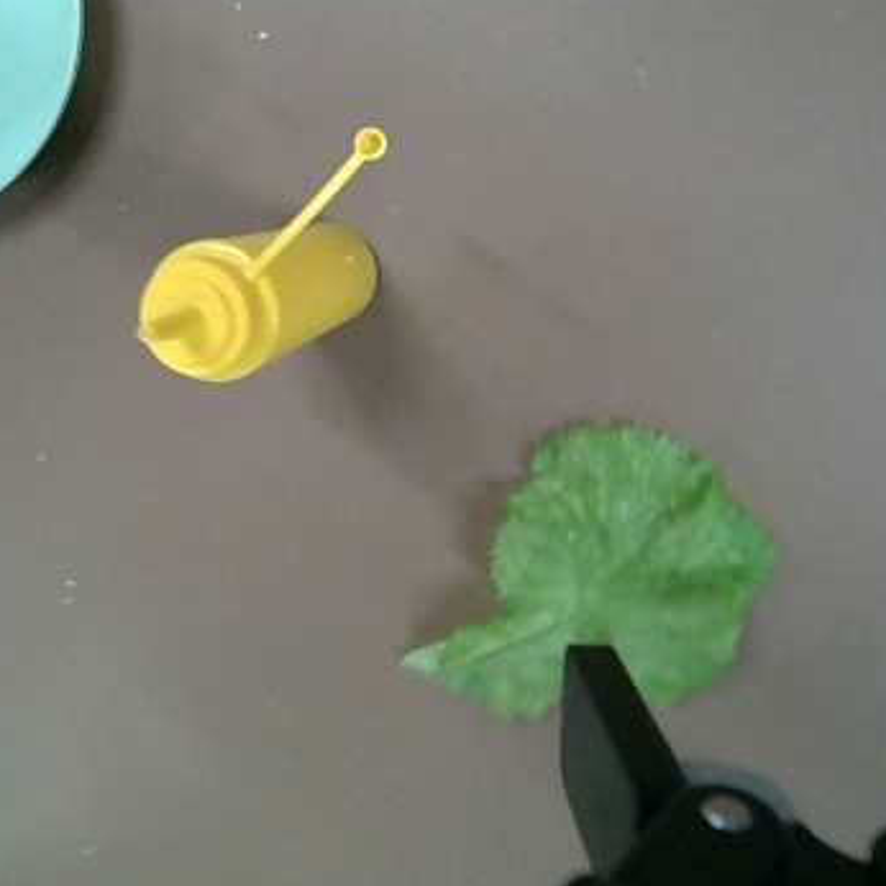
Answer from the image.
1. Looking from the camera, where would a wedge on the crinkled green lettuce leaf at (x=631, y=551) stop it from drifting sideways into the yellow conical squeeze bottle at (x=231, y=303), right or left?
left
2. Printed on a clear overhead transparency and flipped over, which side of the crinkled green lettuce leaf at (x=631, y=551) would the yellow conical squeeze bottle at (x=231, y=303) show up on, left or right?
right
